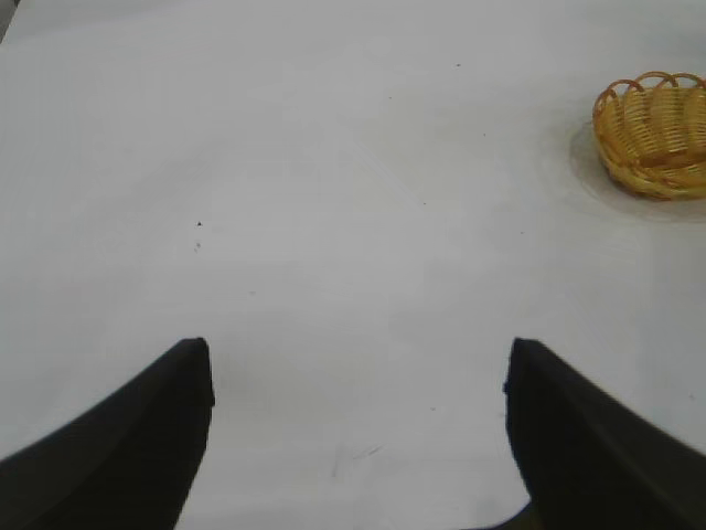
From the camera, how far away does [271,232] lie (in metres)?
0.45

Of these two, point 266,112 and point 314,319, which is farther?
point 266,112

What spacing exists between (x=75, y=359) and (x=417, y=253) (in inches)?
9.91

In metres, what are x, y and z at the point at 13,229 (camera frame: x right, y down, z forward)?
(-0.267, -0.016, 0.443)

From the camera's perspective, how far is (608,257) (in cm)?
43.9

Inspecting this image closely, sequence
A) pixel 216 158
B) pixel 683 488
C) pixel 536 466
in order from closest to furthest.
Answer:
1. pixel 683 488
2. pixel 536 466
3. pixel 216 158

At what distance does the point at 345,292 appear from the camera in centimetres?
41.9

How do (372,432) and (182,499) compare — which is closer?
(182,499)

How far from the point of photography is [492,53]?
58.5 centimetres

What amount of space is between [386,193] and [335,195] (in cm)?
4.2

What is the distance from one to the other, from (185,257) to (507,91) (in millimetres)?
339

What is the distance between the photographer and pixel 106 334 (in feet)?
1.30

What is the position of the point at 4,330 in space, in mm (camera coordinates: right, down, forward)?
(-244, 55, 395)

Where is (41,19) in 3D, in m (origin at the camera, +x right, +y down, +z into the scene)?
(-0.330, -0.239, 0.596)

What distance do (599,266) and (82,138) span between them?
1.455ft

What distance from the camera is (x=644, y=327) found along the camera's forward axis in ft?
1.32

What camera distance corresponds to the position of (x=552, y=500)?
0.329 feet

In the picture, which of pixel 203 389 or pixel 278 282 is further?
pixel 278 282

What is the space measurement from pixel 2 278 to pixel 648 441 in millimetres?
451

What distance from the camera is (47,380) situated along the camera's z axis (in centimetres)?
37.7

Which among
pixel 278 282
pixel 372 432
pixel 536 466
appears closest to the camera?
pixel 536 466

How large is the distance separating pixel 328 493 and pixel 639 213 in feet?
1.07

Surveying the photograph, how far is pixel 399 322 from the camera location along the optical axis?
0.41 metres
